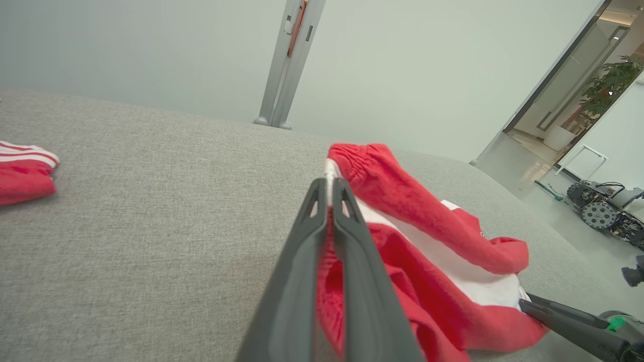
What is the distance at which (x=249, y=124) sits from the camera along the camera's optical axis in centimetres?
38.1

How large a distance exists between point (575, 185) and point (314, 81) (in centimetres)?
272.2

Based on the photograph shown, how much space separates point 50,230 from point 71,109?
0.588 ft

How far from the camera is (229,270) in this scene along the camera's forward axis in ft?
0.575

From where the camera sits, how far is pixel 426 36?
26.69 inches

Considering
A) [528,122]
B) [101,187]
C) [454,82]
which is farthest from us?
[528,122]

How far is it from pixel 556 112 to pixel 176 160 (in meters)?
5.181

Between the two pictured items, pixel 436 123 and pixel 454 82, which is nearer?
pixel 454 82

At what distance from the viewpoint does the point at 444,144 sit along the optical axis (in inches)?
39.09

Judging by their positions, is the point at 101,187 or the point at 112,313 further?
the point at 101,187

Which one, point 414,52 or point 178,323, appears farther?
point 414,52

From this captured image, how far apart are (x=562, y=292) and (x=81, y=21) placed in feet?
3.005

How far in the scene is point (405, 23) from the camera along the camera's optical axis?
63.7cm

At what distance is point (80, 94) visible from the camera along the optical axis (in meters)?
0.510

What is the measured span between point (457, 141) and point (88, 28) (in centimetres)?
116.5

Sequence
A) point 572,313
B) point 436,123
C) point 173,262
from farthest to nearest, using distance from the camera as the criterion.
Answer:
point 436,123 > point 572,313 > point 173,262

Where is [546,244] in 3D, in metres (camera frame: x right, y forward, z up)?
(0.390, 0.414, -0.126)

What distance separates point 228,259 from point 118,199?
3.89 inches

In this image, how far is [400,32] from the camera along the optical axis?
2.127ft

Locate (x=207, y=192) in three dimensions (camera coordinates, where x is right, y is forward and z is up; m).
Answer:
(-0.105, 0.223, -0.018)

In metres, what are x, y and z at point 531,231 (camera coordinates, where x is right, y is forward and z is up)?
(0.377, 0.433, -0.107)

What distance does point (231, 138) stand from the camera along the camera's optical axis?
318 millimetres

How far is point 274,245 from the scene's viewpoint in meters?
0.205
